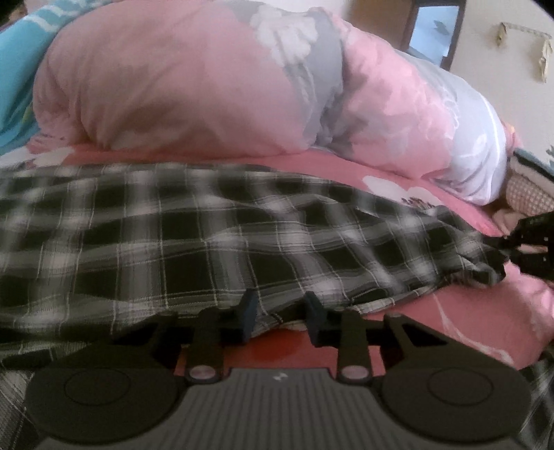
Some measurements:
Input: Given the point at (420, 80) and the point at (460, 321), return the one closer to the camera.
Output: The point at (460, 321)
Input: Between the point at (366, 286) and the point at (184, 399), what's the distance? Answer in cm. Round it.
Output: Approximately 16 centimeters
Input: How far is the point at (114, 87) beyond the point at (366, 286) as seen from the camera? Answer in cm. Round it.
Output: Approximately 3 centimeters
Input: Distance from camera: which is greater, the point at (72, 167) or the point at (184, 399)?
Output: The point at (72, 167)
Input: How distant is the point at (72, 167) from the point at (460, 321)? Answer in cm. Round it.
Output: Approximately 41 centimeters
Input: How far does the point at (346, 395) lie from the point of view of this shot? Answer in cm. Round it.
Output: Approximately 5 centimeters
